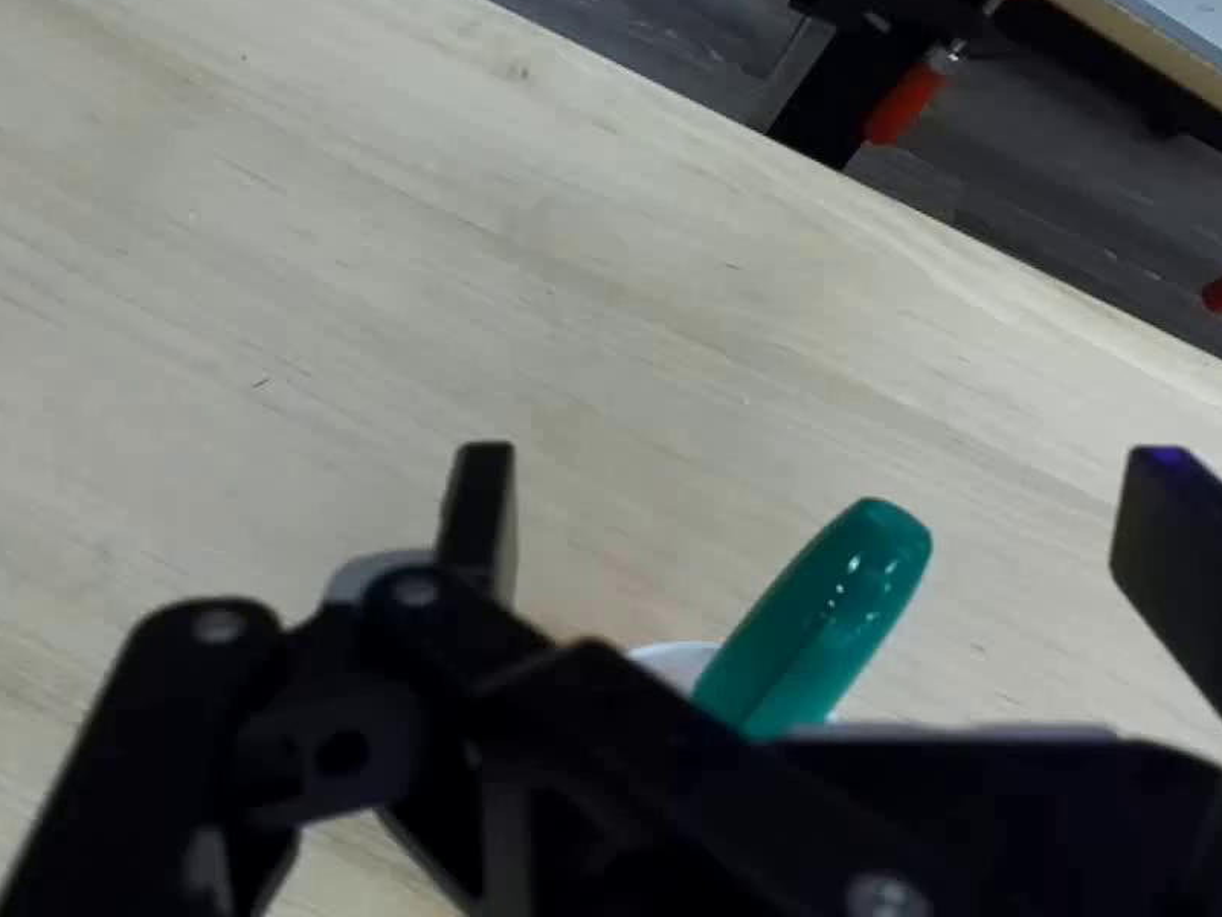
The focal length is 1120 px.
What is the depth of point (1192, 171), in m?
1.63
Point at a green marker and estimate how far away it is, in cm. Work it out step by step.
Position in the image: (797, 652)
Edge pixels: (771, 586), (869, 657)
Size in the image = √((869 - 771)² + (657 - 586)²) = 121 px
True size ≈ 1.9 cm
Depth = focal length × true size / size in the image = 1120 × 1.9 / 121 = 17.6 cm
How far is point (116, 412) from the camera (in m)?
0.28
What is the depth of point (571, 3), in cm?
147.6
